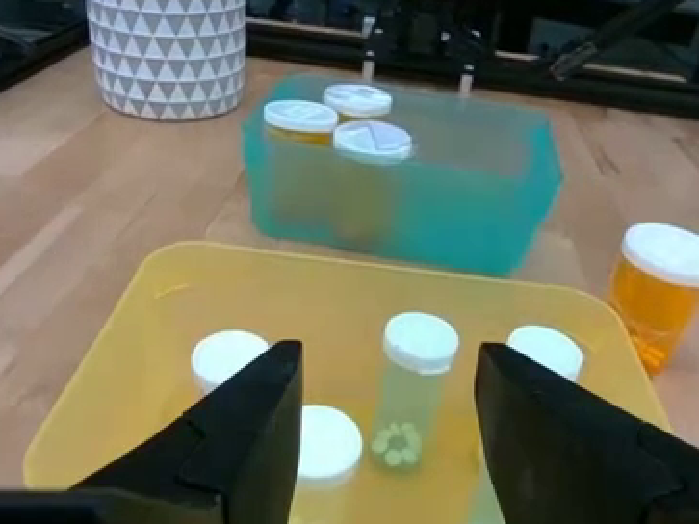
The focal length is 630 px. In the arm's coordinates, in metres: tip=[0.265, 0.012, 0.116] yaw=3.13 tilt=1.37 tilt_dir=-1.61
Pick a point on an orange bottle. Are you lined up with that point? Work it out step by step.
Orange bottle: pixel (667, 295)
Where the gripper would land if lowered vertically: below the picture
Offset right in the picture ~ 0.155 m
Offset up in the picture ~ 0.158 m
Picture right, in the arm's axes = (cos(yaw), sin(yaw)) = (cos(3.13), sin(3.13)) = (-1.000, 0.012)
Picture up, in the arm's axes = (-sin(yaw), cos(yaw)) = (-0.012, -1.000)
Move = offset right * picture right + offset up * picture up = 0.155 * (-1.000, 0.012) + 0.158 * (-0.012, -1.000) = (-0.157, -0.156) m
New position = tip + move = (0.265, 0.012) + (-0.157, -0.156) = (0.108, -0.144) m
Length of the move = sqrt((-0.157)**2 + (-0.156)**2) = 0.221 m
Lined up (within 0.02 m)? 0.221 >= 0.02, so no
